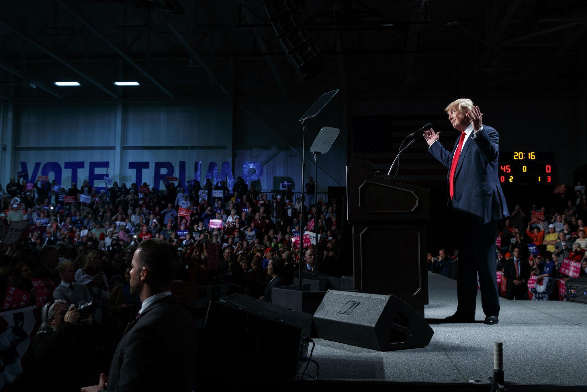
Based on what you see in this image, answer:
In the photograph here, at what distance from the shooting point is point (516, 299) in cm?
873

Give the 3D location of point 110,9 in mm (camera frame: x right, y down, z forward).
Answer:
(-5727, -5817, 15031)

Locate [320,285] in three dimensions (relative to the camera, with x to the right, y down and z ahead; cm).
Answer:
(24, 79, 423)

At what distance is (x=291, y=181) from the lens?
18578 millimetres

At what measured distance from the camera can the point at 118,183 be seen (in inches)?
751

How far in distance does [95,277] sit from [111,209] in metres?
10.5

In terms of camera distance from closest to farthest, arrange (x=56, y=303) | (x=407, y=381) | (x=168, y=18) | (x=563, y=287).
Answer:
(x=407, y=381) → (x=56, y=303) → (x=563, y=287) → (x=168, y=18)

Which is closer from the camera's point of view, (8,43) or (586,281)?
(586,281)

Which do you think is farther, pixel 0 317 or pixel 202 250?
pixel 202 250

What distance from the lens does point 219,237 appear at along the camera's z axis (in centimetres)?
1255

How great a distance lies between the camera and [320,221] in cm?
1435

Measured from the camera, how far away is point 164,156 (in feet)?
63.0

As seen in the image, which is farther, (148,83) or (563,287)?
(148,83)

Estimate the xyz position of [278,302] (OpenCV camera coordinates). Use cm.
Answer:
(-11, 76, 343)

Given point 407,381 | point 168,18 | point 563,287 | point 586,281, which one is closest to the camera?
point 407,381

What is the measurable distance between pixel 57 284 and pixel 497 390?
578 centimetres

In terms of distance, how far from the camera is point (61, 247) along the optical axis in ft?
31.7

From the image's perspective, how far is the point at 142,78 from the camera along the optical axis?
19.5 metres

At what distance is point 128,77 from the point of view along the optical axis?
1931 centimetres

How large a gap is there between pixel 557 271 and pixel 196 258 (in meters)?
6.55

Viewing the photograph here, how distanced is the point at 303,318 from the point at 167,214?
14.1m

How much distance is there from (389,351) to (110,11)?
1535cm

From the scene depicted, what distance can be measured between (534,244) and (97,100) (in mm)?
16791
